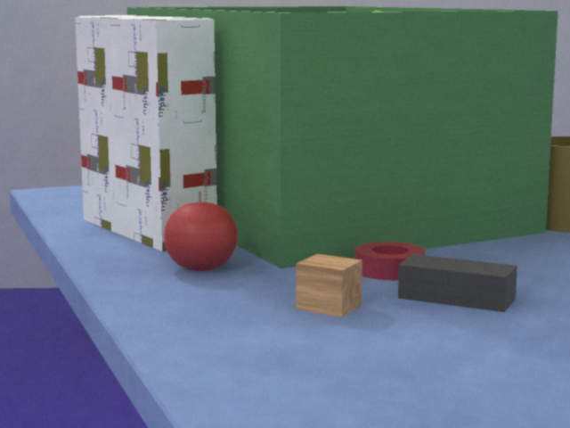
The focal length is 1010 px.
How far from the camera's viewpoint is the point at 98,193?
1040 millimetres

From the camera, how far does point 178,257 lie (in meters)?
0.86

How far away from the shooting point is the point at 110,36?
97.4 cm

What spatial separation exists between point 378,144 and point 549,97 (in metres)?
0.20

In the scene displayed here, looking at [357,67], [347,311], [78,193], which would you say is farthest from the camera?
[78,193]

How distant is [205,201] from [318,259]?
0.715 ft

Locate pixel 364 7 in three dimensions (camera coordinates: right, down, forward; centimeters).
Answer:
(10.0, -25.9, 127.2)

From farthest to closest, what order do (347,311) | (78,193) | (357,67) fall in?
(78,193) > (357,67) > (347,311)

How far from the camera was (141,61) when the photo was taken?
93.1cm

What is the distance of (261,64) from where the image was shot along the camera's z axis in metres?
0.88

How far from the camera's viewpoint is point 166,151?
92.9 cm

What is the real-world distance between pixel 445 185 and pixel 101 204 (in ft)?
1.15

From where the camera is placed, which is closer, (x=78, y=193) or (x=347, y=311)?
(x=347, y=311)

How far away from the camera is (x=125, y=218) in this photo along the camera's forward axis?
998 millimetres

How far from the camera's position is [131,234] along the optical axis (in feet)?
3.25

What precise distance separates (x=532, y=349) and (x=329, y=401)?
16.8 cm

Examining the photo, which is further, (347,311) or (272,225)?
(272,225)

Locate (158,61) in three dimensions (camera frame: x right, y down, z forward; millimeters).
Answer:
(-113, -137, 908)

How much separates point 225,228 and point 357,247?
118 mm

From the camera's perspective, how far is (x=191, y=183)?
95.0 cm

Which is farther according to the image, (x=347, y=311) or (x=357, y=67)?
(x=357, y=67)

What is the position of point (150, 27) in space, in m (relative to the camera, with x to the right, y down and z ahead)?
(-0.120, -0.167, 0.908)

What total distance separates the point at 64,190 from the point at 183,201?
0.34m
